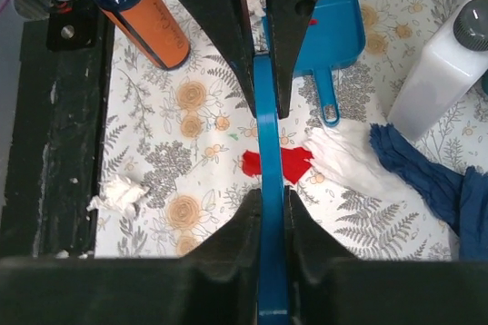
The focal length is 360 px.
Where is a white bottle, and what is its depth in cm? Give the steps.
Position in the image: (483, 25)
Opposite edges: (428, 42), (474, 83)
Apparent size = √((474 - 428)² + (83 - 42)²) = 62 px
Real size ≈ 4.4 cm
Depth = focal length × real size / apparent size = 360 × 4.4 / 62 = 25.5 cm
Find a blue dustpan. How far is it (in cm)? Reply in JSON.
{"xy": [334, 43], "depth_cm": 44.2}
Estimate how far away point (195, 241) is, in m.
0.408
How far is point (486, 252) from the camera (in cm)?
34.7
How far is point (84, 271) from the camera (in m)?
0.034
